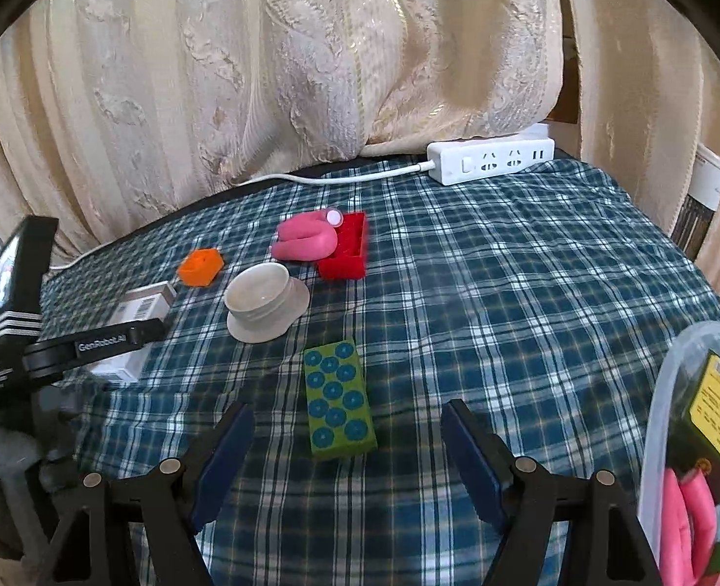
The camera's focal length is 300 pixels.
the point at (595,342) distance from viewpoint: 142 millimeters
nearest to cam (the point at (517,491)|the point at (393,443)): the point at (517,491)
camera range to the point at (235,529): 104 millimeters
